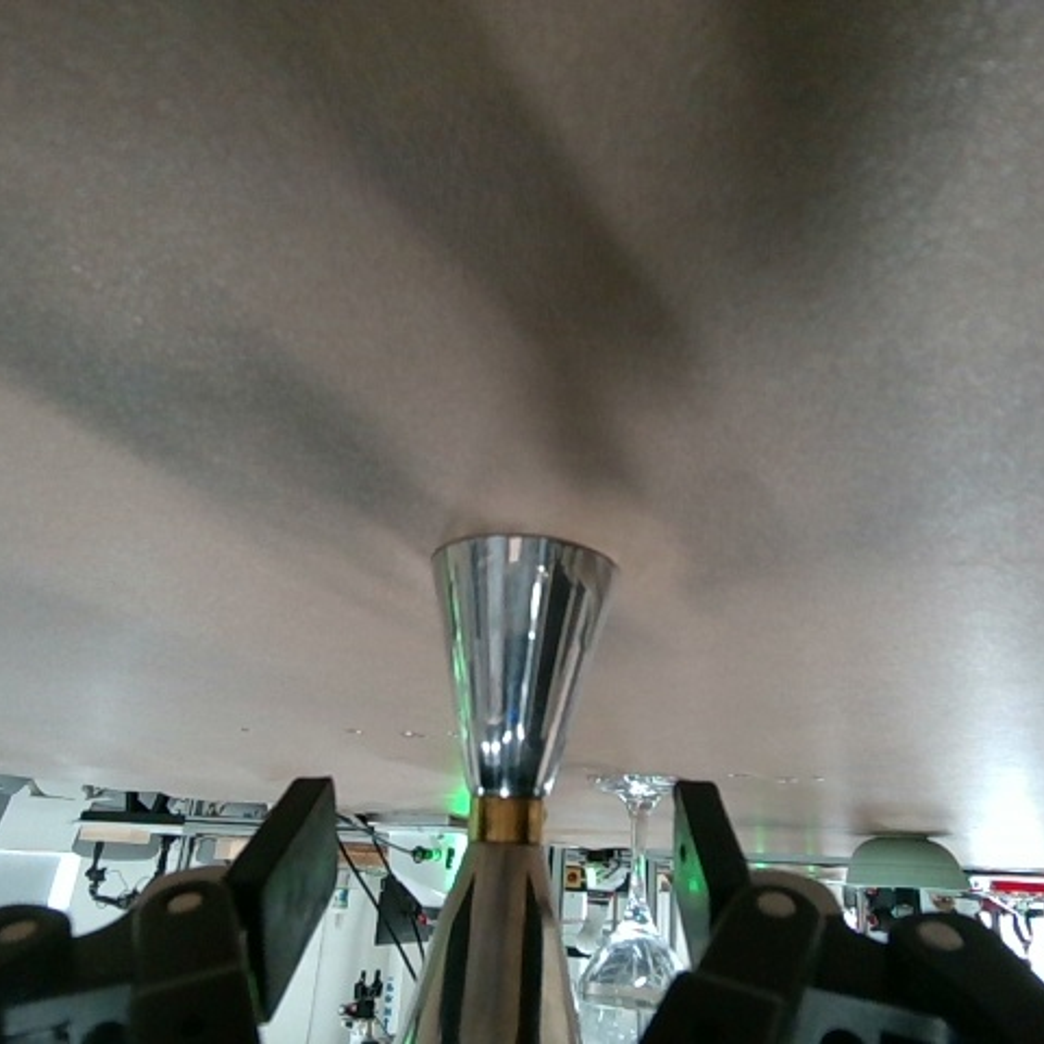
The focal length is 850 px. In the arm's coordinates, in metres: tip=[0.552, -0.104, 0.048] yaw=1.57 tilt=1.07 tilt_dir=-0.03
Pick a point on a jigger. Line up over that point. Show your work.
Jigger: at (518, 651)
Going straight down, the gripper lands at: (517, 578)
Offset right in the image ≈ 0.002 m
Offset up in the image ≈ 0.013 m (as if seen from straight overhead; perspective puts the point's pixel below the landing spot)
Image right, in the arm's axes = (cos(yaw), sin(yaw)) = (cos(1.57), sin(1.57)) = (0.001, 1.000)
Image up, in the arm's axes = (-sin(yaw), cos(yaw)) = (-1.000, 0.001)
Move = offset right * image right + offset up * image up = 0.002 * (0.001, 1.000) + 0.013 * (-1.000, 0.001) = (-0.013, 0.002) m
New position = tip + move = (0.552, -0.104) + (-0.013, 0.002) = (0.539, -0.102) m
Distance to move = sqrt((-0.013)^2 + 0.002^2) = 0.013 m
Lined up to begin with (within 0.02 m)? 0.013 < 0.02, so yes
